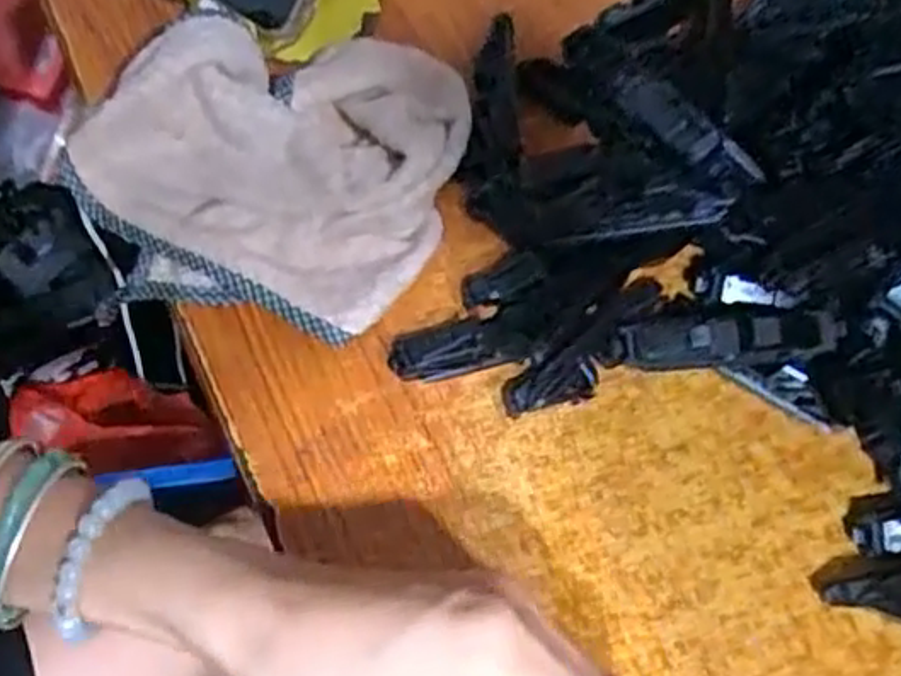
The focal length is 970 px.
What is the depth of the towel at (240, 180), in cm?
39.6
